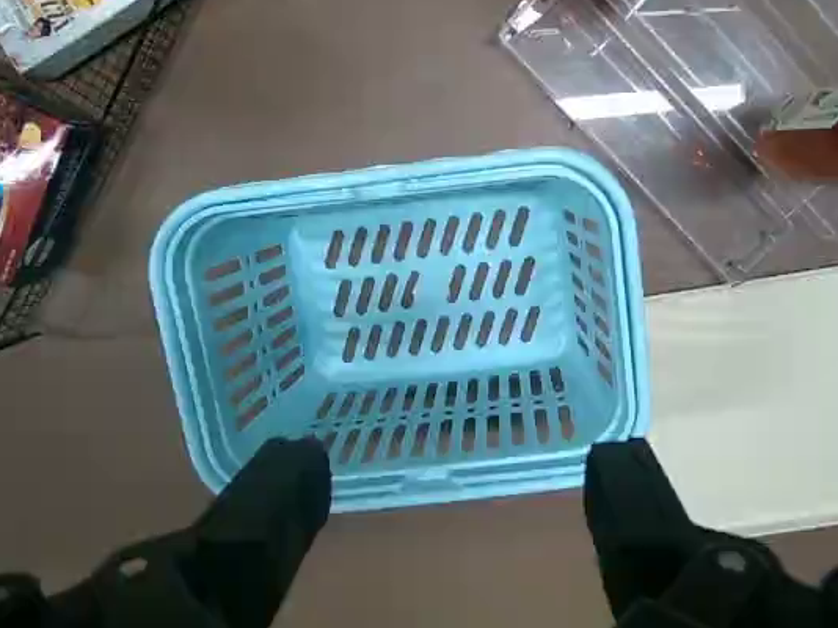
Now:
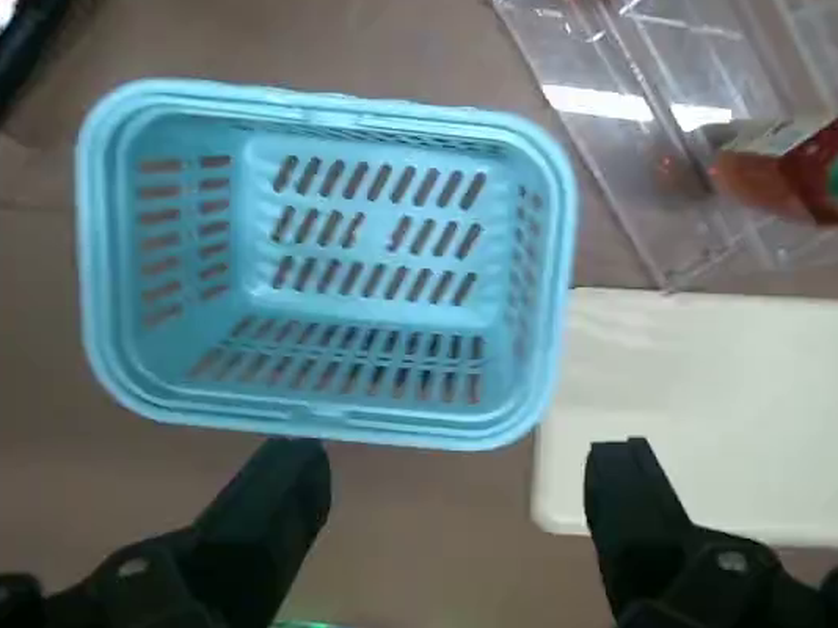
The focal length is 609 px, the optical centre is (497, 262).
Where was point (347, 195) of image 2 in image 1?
[398, 257]
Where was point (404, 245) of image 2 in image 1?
[462, 293]
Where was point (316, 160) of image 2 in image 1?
[362, 230]
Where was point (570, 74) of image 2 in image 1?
[589, 91]
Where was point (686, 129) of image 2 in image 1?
[717, 118]
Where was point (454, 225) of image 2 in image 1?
[507, 263]
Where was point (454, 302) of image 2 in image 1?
[523, 338]
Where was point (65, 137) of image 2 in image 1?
[124, 260]
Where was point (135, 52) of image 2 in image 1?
[173, 167]
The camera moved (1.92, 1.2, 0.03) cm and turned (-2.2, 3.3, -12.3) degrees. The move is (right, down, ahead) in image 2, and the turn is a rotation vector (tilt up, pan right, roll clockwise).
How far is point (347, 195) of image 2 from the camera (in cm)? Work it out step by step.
Same point in image 1: (398, 257)
Lens distortion: small
With the camera's turn undone = (398, 257) rotated by (2.2, -3.3, 12.3) degrees = (368, 209)
Shift in x = 368 - 347 = 21 px
Pixels from centre = 368 - 497 = -129 px
Depth = (focal length * move right - pixels from centre * move ahead) / shift = (609 * 1.92 - (-129) * 0.03) / 21 = (1169.28 - (-3.87)) / 21 = 1173.15 / 21 = 55.9 cm
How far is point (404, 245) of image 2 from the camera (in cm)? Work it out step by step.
Same point in image 1: (462, 293)
Lens distortion: small
With the camera's turn undone = (462, 293) rotated by (2.2, -3.3, 12.3) degrees = (424, 258)
Shift in x = 424 - 404 = 20 px
Pixels from centre = 424 - 497 = -73 px
Depth = (focal length * move right - pixels from centre * move ahead) / shift = (609 * 1.92 - (-73) * 0.03) / 20 = (1169.28 - (-2.19)) / 20 = 1171.47 / 20 = 58.6 cm
